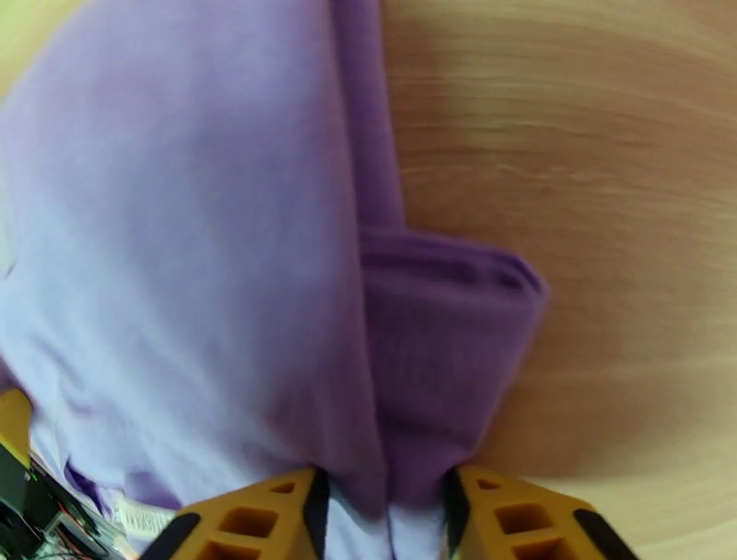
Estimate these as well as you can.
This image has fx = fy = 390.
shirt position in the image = (442, 351)
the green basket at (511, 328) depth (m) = No green basket visible.
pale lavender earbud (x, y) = Can't see any pale lavender earbud.
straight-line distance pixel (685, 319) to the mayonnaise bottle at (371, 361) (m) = Not in view.
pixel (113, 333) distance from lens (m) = 0.084
